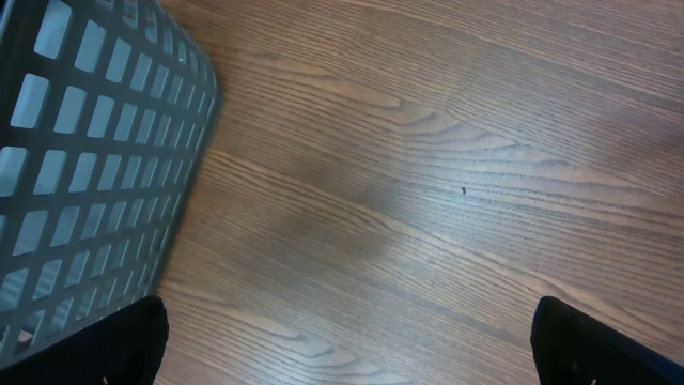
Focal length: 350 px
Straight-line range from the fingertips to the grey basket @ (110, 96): 21.6 cm.
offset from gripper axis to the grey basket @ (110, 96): Left: 14.9 cm, up: 3.1 cm.
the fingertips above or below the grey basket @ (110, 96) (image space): Below.
